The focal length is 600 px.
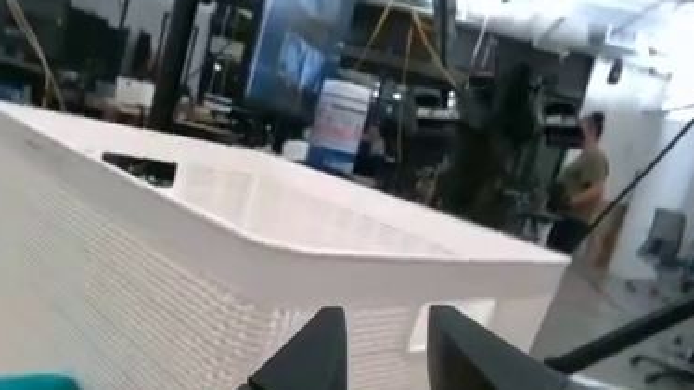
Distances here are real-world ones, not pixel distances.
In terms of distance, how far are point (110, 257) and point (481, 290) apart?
19.9 cm

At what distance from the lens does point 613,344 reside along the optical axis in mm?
741

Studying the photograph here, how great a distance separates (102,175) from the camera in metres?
0.300

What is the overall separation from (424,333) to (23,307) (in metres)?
0.261

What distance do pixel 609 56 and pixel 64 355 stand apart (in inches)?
237.84

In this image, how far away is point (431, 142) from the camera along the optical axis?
654mm

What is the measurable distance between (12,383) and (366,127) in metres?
1.156

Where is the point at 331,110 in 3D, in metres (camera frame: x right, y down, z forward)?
(-0.037, -0.187, 1.351)

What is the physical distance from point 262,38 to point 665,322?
793 mm

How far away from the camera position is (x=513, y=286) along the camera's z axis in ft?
1.194

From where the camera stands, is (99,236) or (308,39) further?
(308,39)

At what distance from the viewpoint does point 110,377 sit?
297mm

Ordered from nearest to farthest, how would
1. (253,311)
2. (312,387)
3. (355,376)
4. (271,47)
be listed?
1. (312,387)
2. (253,311)
3. (355,376)
4. (271,47)

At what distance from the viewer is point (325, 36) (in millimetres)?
1517

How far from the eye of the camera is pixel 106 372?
0.299 m

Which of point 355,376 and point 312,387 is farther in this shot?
point 355,376

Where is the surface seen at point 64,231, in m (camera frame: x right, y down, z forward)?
(-0.162, 0.021, 0.336)

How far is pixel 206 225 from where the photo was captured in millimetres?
238

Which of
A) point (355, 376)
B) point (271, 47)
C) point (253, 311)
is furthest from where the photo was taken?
point (271, 47)

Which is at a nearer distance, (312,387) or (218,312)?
(312,387)

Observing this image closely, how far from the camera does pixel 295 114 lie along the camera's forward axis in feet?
4.620

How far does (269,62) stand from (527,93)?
0.679 metres

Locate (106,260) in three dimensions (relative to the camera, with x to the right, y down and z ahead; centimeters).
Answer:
(-12.2, 3.3, 29.9)
